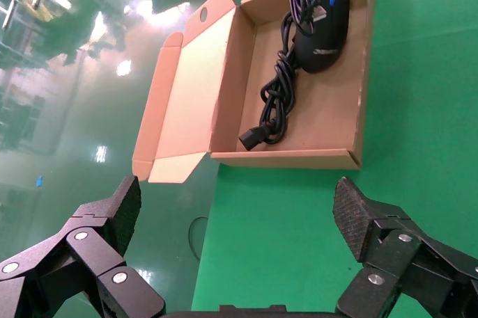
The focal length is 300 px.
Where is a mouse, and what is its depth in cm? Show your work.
Location: (317, 45)
Opposite edges: (295, 36), (346, 36)
Size in the image = 346 − 295 = 51 px
Real size ≈ 6.4 cm
Depth = focal length × real size ÷ size in the image = 300 × 6.4 ÷ 51 = 37.6 cm
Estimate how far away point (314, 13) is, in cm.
35.7
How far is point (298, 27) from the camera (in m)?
0.374
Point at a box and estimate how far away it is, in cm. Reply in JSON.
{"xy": [237, 66], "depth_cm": 46.5}
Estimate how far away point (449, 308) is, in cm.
9.9
